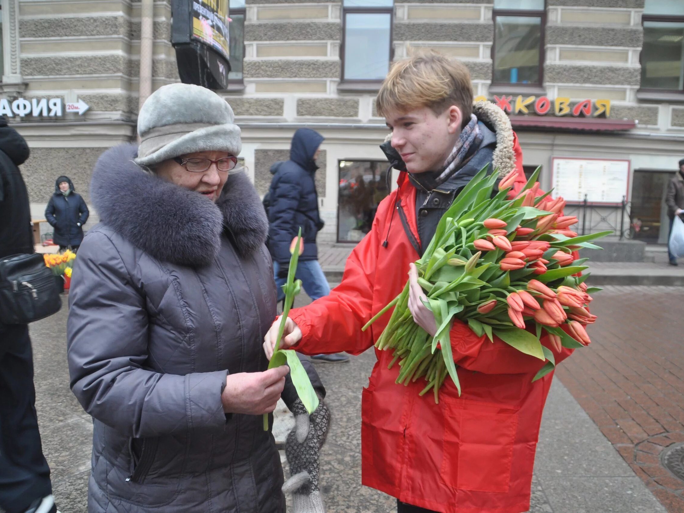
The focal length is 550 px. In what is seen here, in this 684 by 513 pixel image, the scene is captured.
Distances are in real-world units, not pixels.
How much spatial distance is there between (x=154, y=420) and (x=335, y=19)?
12050mm

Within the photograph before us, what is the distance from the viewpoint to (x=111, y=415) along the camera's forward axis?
1280mm

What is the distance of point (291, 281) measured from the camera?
1324 mm

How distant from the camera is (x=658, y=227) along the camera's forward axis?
12.6 metres

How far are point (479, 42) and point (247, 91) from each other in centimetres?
522

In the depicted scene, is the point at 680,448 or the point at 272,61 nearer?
the point at 680,448

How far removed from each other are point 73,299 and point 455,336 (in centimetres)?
99

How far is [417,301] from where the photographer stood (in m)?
1.50

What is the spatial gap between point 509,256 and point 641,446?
2775 millimetres

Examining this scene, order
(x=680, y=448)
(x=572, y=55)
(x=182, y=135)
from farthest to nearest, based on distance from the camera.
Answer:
(x=572, y=55) > (x=680, y=448) > (x=182, y=135)

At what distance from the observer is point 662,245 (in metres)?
12.5

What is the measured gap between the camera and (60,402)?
4.03 m

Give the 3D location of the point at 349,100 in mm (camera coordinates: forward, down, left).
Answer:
(12124, -3459, -177)

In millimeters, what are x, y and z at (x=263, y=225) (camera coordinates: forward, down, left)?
(1692, -94, 243)

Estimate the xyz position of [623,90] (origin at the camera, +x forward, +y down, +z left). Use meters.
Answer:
(11.79, -3.64, -6.15)

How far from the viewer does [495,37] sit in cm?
1239

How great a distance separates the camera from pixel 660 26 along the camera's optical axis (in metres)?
12.3

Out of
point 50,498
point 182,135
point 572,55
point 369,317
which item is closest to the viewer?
point 182,135

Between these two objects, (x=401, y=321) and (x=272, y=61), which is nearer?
(x=401, y=321)

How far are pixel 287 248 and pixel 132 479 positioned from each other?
3750mm

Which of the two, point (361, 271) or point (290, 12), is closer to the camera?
point (361, 271)

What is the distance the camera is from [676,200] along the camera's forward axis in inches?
399

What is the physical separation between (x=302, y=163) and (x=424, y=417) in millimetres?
3811
